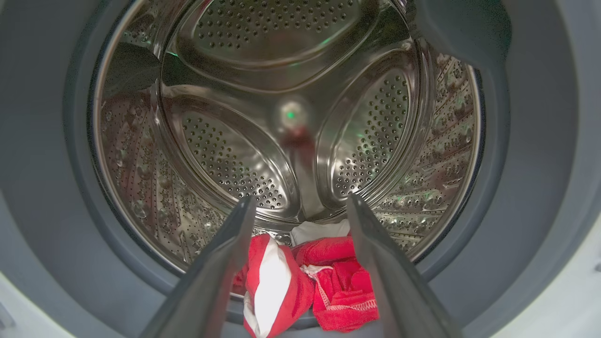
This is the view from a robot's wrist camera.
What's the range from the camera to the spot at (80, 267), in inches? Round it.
6 inches
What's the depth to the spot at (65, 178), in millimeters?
169 millimeters
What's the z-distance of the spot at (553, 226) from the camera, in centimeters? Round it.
11 centimeters
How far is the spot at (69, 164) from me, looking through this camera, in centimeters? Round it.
17 centimeters
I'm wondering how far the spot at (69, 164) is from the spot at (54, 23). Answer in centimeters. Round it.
10 centimeters
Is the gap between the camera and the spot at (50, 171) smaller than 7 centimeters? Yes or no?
no
